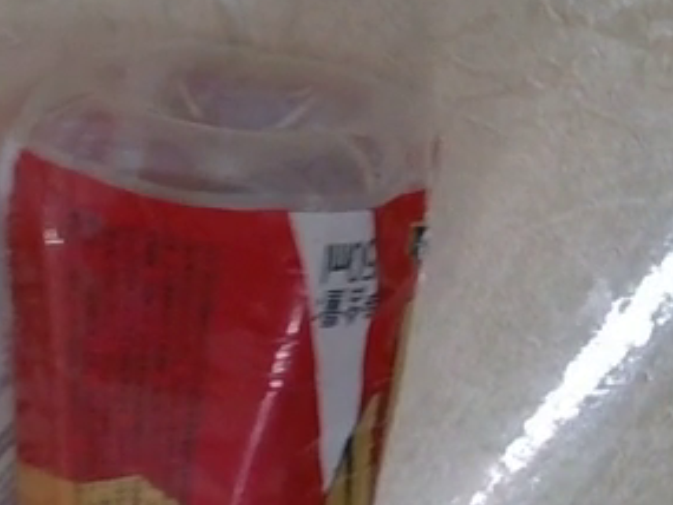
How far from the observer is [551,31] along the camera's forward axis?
0.153 meters

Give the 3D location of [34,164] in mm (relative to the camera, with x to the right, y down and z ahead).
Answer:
(-37, -11, 111)

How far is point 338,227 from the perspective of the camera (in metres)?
0.109

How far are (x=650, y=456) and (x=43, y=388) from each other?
113 millimetres

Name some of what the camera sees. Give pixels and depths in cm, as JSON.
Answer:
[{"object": "red-labelled bottle", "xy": [197, 359], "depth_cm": 11.3}]

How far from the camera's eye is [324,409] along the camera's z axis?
4.60 inches

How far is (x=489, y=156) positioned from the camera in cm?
16.2

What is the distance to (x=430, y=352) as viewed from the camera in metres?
0.176

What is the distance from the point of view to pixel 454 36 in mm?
155

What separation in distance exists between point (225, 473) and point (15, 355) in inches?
1.32

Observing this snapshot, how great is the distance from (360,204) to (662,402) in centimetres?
8.9

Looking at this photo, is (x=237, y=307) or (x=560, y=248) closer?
(x=237, y=307)

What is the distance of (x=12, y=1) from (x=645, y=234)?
116 millimetres

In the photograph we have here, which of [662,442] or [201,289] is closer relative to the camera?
[201,289]

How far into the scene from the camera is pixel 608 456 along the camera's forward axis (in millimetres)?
180

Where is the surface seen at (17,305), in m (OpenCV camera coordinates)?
(-0.042, 0.007, 0.119)

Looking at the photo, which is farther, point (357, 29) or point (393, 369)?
point (357, 29)

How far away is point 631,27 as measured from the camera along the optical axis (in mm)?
152
